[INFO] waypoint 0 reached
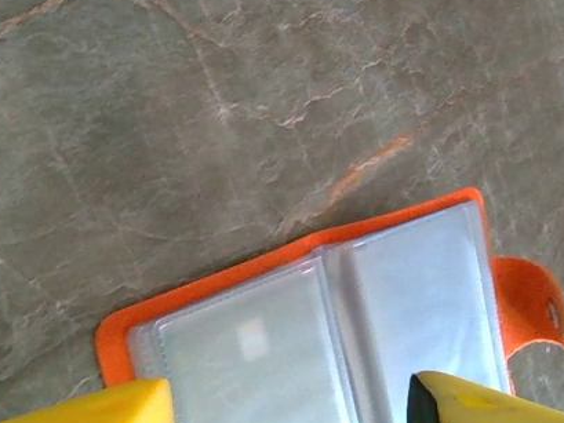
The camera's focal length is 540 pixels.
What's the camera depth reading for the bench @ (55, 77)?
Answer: about 0.130 meters
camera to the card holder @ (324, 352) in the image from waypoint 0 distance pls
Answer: about 0.164 meters
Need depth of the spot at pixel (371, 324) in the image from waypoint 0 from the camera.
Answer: about 0.176 meters
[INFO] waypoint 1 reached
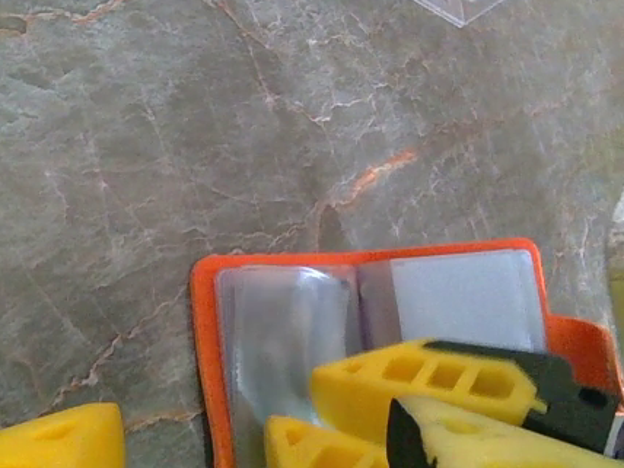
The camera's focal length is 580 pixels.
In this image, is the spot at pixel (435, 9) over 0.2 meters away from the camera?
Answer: yes
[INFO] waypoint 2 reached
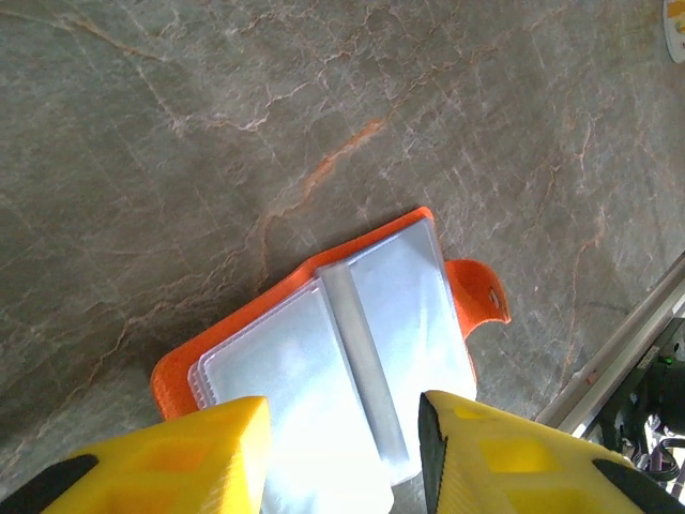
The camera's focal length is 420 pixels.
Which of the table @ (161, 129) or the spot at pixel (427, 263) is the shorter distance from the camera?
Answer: the table @ (161, 129)
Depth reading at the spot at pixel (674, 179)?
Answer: about 0.438 meters
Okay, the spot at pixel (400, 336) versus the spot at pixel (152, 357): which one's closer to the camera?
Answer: the spot at pixel (152, 357)
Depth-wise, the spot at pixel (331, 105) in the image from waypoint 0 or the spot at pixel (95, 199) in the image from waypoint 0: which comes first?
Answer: the spot at pixel (95, 199) in the image from waypoint 0
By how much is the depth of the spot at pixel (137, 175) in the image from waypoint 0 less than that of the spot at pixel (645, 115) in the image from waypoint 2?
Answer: 0.246 meters
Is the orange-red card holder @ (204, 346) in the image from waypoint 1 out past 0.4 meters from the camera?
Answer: no
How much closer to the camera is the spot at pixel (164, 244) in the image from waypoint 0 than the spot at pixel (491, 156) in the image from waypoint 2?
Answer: 0.088 meters
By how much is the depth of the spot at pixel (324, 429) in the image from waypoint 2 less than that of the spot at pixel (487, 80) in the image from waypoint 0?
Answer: 0.118 meters
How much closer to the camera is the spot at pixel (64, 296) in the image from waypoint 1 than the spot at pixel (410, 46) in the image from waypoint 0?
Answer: 0.092 meters
